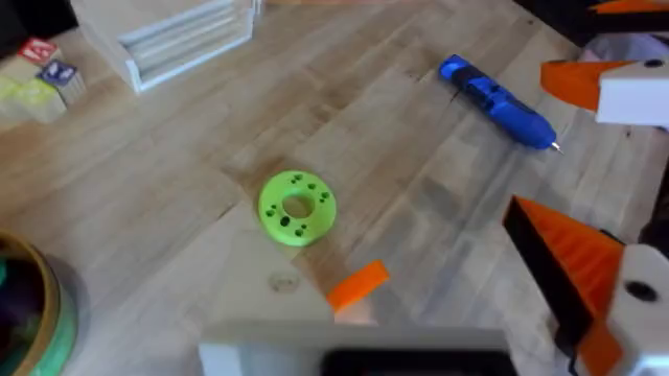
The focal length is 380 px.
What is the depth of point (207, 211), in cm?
43.0
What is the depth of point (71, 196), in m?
0.404
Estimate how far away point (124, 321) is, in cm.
36.2
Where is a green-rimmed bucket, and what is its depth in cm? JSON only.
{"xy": [30, 307], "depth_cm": 30.2}
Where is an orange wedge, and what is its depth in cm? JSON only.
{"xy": [359, 284], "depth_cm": 35.9}
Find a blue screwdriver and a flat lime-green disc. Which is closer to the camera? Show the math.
Blue screwdriver: at (497, 99), depth ≈ 58.1 cm
Flat lime-green disc: at (296, 207), depth ≈ 45.3 cm
Comparison: 45.3 < 58.1
Answer: flat lime-green disc
